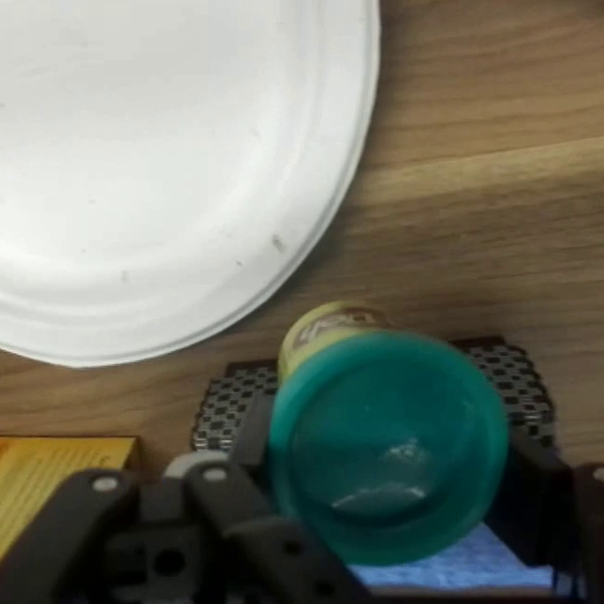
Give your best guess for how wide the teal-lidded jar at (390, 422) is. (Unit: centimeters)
4.9 cm
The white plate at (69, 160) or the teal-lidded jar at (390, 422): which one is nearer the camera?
the teal-lidded jar
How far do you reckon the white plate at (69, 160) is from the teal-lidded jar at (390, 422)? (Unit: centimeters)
16.2 cm
